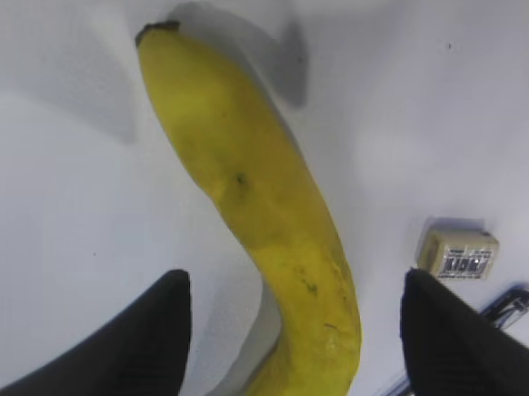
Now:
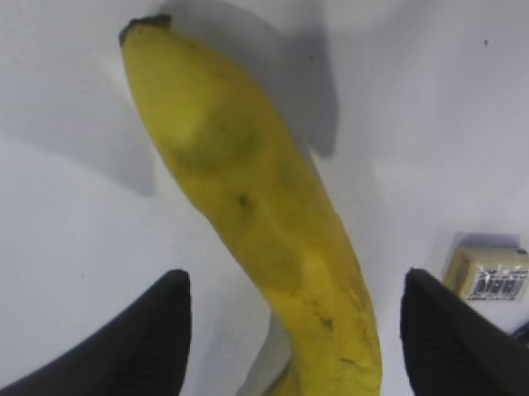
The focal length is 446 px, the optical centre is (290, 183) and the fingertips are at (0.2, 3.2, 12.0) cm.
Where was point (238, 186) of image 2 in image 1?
[237, 167]
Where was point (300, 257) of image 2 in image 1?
[289, 230]
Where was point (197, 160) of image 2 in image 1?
[202, 145]
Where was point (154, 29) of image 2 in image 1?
[165, 33]
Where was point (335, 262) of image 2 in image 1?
[319, 234]
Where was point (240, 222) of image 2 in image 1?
[237, 197]
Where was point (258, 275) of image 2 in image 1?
[252, 246]
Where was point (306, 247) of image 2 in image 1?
[295, 221]
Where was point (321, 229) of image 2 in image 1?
[307, 205]
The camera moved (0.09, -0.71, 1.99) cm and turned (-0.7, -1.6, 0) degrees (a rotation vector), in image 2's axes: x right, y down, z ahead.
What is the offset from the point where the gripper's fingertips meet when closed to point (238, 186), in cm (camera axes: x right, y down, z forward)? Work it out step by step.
Same point in image 1: (237, 167)
Lens distortion: small
Without the rotation = (237, 167) rotated by (0.7, 1.6, 0) degrees = (250, 162)
Parallax in y = 162 - 186 = -24 px
Pixels from centre = 162 - 183 = -21 px
Depth = (focal length × move down - pixels from centre × move ahead) / parallax = (446 × (-0.71) - (-21) × 1.99) / (-24) = (-316.66 - (-41.79)) / (-24) = -274.87 / (-24) = 11.5 cm
Right of the camera = (x - centre x) × depth / focal length = (238 - 290) × 11.5 / 446 = -1.3 cm
Down from the camera = (y - centre y) × depth / focal length = (186 - 183) × 11.5 / 446 = 0.1 cm
Offset = (right, down, depth) - fingertips = (-1.3, 0.1, 11.5) - (0.2, 3.2, 12.0) = (-1.5, -3.1, -0.5) cm
Between the fingers? no
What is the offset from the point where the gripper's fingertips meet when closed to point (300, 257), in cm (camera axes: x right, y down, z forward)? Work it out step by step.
Same point in image 1: (289, 230)
Lens distortion: small
Without the rotation = (289, 230) rotated by (0.7, 1.6, 0) degrees = (301, 225)
Parallax in y = 225 - 257 = -32 px
Pixels from centre = 225 - 183 = 42 px
Depth = (focal length × move down - pixels from centre × move ahead) / parallax = (446 × (-0.71) - 42 × 1.99) / (-32) = (-316.66 - 83.58) / (-32) = -400.24 / (-32) = 12.5 cm
Right of the camera = (x - centre x) × depth / focal length = (300 - 290) × 12.5 / 446 = 0.3 cm
Down from the camera = (y - centre y) × depth / focal length = (257 - 183) × 12.5 / 446 = 2.1 cm
Offset = (right, down, depth) - fingertips = (0.3, 2.1, 12.5) - (0.2, 3.2, 12.0) = (0.1, -1.1, 0.5) cm
Between the fingers? maybe
